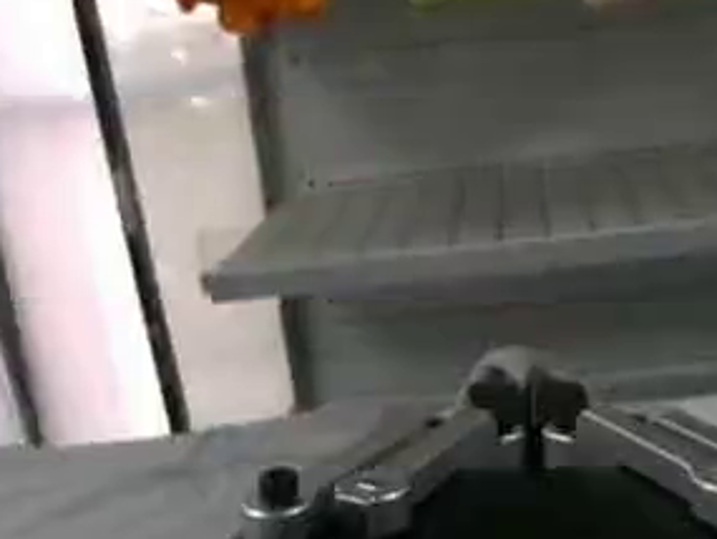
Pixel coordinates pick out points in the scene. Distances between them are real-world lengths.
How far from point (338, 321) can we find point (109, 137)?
59.5cm

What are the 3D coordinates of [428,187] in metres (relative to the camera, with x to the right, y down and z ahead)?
(0.109, -0.123, 1.256)

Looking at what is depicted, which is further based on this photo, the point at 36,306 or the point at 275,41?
the point at 36,306

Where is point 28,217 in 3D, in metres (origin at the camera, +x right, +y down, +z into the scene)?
(-0.645, -0.107, 1.794)

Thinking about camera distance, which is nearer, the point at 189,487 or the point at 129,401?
the point at 189,487

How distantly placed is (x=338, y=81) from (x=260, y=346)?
17.16 inches

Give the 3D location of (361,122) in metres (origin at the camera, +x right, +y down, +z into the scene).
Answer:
(0.008, -0.236, 1.346)

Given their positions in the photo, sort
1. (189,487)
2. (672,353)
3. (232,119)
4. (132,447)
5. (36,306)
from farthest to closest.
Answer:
(36,306), (232,119), (672,353), (132,447), (189,487)

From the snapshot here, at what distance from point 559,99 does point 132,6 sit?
32.23 inches

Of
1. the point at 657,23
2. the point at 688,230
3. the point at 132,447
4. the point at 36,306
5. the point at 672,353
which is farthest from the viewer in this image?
the point at 36,306

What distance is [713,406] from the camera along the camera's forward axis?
1.370ft

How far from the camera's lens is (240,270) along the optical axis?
104.5 centimetres

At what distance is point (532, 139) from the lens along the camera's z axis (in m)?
1.298

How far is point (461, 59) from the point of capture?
50.42 inches

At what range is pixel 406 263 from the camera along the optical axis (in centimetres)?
99.0

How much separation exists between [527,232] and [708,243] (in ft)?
0.698

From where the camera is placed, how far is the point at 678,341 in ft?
4.302

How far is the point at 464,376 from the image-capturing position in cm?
141.0

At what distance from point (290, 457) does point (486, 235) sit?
592mm

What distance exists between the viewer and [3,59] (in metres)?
1.703

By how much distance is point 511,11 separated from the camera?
1240 millimetres

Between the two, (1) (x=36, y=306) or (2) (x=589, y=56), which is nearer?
(2) (x=589, y=56)

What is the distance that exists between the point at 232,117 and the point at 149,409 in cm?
66.4
